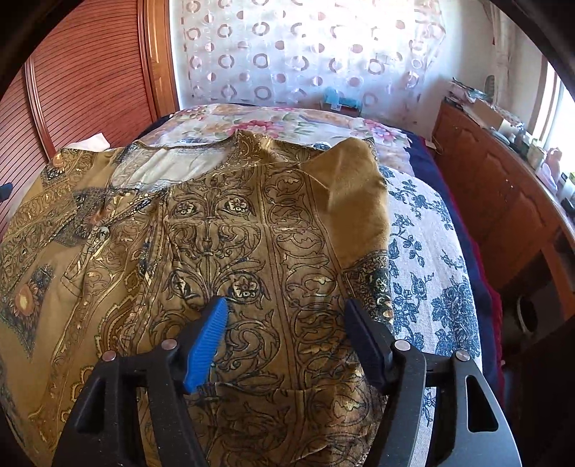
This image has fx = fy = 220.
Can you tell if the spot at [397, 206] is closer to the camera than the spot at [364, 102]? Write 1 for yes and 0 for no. 1
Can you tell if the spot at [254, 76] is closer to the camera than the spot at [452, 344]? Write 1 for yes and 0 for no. 0
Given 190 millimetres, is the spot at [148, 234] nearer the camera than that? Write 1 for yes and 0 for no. 1
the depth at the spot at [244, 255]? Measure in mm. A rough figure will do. 118
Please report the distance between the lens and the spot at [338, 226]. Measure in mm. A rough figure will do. 129
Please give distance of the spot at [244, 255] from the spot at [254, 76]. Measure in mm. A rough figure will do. 2021
